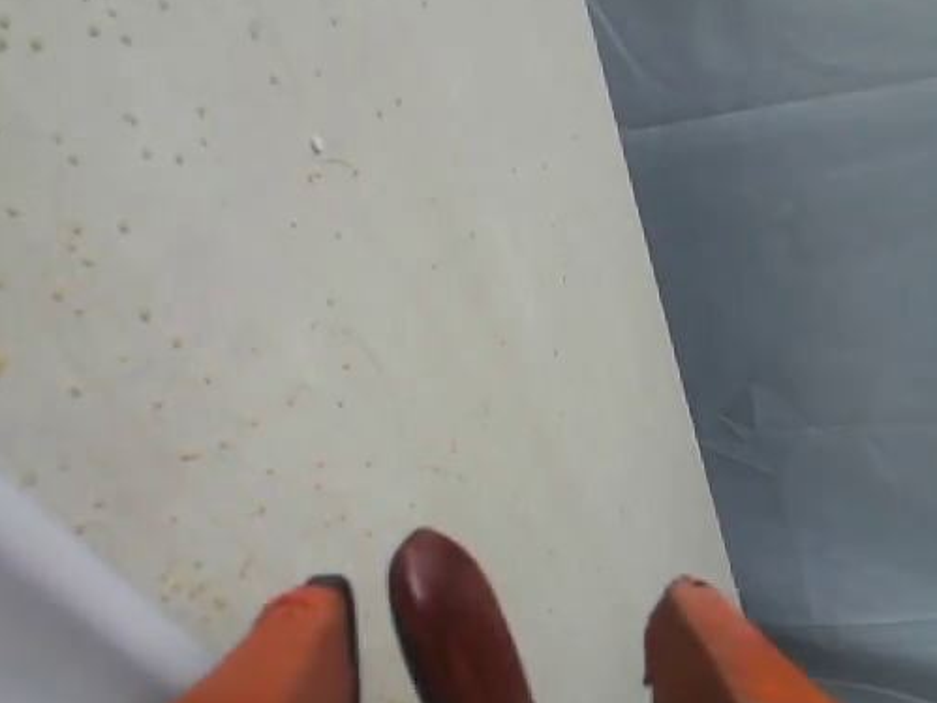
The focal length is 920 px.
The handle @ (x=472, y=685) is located 1.8cm from the end effector's fingertips.
